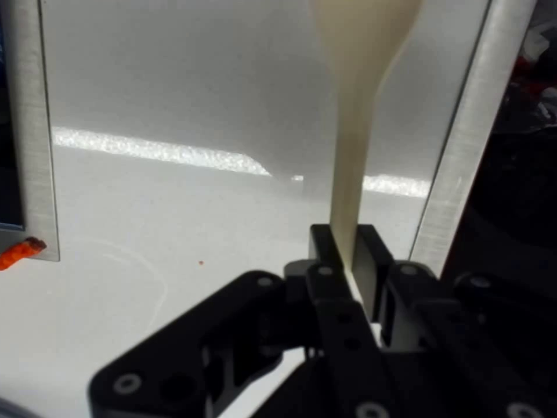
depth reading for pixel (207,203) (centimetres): 20.7
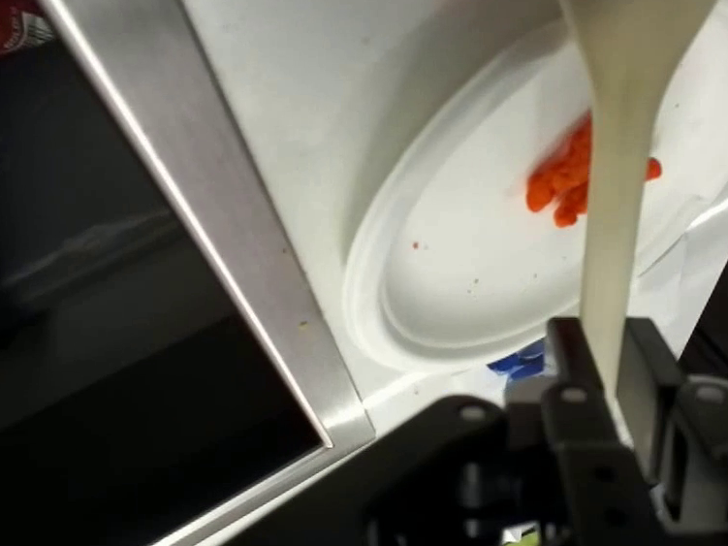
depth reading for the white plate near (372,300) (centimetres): 18.2
